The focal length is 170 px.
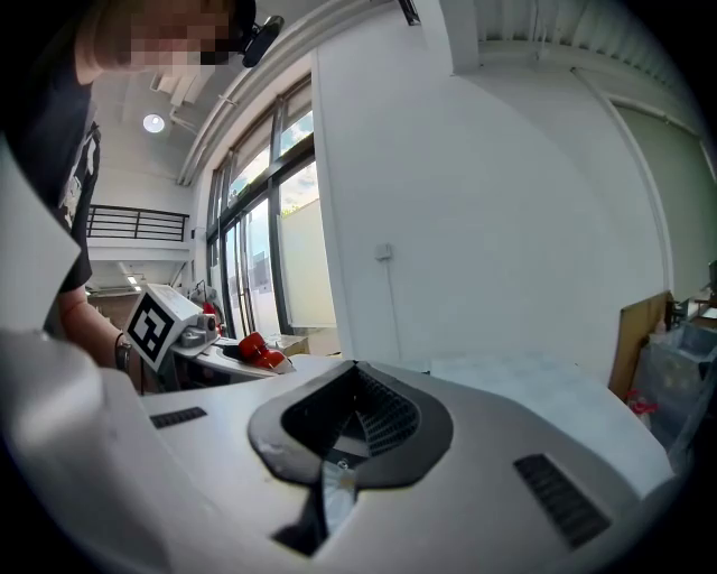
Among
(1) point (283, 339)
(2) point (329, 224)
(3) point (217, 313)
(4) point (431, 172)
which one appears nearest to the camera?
(4) point (431, 172)

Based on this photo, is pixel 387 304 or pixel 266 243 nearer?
pixel 387 304

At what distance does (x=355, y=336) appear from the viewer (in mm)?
1030

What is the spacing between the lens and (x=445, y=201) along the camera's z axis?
764mm

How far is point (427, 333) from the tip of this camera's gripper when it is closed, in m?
0.843

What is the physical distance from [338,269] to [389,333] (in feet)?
1.613

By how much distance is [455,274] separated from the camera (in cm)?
76.5

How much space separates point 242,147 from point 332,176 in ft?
10.753

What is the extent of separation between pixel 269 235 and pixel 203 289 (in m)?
1.707

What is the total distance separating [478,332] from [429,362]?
13.94 inches

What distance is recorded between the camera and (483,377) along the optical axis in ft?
1.293

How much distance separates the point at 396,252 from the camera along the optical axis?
0.900 m

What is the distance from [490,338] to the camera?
0.691 m

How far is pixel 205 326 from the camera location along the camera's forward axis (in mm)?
168

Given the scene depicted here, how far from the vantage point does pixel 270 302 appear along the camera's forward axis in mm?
1920

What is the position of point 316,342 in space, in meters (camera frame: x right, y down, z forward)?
(-0.434, 0.603, 1.649)

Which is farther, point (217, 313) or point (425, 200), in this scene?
point (217, 313)

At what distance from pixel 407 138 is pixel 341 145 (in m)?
0.487

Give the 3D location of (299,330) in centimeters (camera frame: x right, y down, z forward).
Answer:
(-64.6, 50.9, 175.3)

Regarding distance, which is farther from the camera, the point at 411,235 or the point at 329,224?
the point at 329,224

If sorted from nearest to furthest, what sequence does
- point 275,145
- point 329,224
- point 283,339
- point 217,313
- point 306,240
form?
1. point 329,224
2. point 283,339
3. point 306,240
4. point 275,145
5. point 217,313

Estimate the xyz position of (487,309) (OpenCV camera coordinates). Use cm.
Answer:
(62.2, 12.8, 69.7)

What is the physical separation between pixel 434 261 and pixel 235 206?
2.924m

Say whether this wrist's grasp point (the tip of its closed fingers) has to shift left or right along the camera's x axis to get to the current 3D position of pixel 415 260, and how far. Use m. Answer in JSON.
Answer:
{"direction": "right", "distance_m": 0.300}

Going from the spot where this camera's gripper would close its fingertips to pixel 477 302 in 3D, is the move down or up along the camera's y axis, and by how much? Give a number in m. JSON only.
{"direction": "down", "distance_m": 0.037}

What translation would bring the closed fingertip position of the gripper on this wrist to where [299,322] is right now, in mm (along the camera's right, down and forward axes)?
(-633, 367, 1641)

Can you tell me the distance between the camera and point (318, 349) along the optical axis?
1.642 meters
